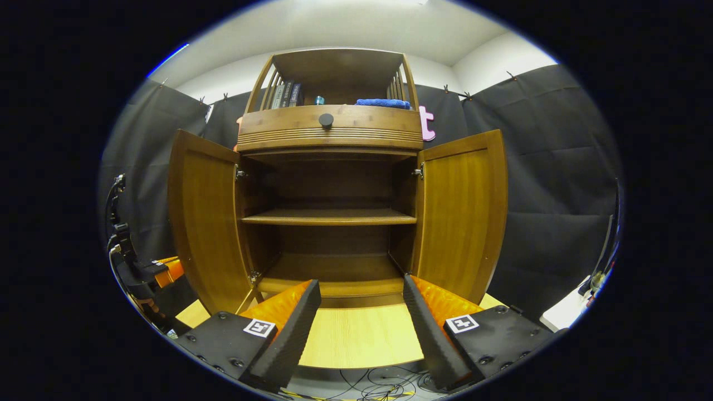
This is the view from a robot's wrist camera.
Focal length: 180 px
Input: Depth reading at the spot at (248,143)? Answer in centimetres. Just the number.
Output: 42.6
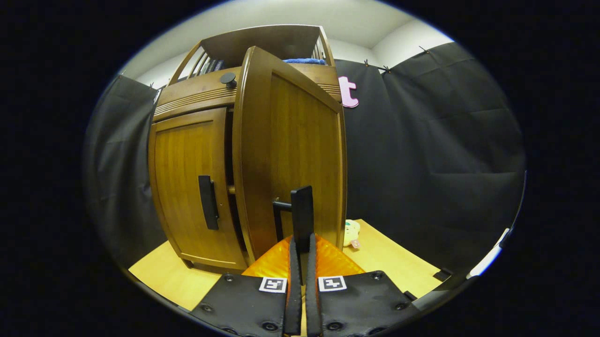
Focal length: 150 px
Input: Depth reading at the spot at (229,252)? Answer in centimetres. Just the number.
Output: 34.7
